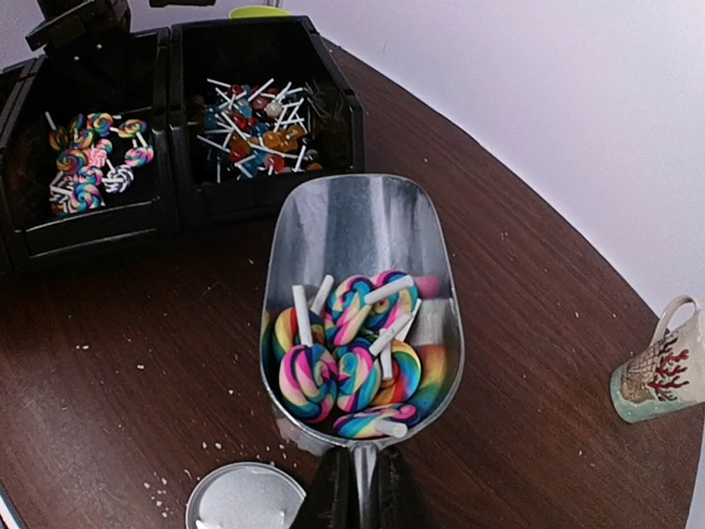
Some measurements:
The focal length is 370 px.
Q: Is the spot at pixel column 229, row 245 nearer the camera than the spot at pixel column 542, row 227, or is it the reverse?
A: The spot at pixel column 229, row 245 is closer to the camera.
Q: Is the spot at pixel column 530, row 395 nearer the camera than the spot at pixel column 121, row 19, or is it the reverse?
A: The spot at pixel column 121, row 19 is closer to the camera.
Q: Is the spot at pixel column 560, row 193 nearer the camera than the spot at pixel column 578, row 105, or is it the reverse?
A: The spot at pixel column 578, row 105 is closer to the camera.
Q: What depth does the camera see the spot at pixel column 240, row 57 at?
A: I'd say 285 mm.
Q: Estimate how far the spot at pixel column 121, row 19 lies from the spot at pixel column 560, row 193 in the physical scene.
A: Roughly 594 mm.
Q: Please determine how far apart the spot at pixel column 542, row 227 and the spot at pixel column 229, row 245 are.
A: I get 408 mm.
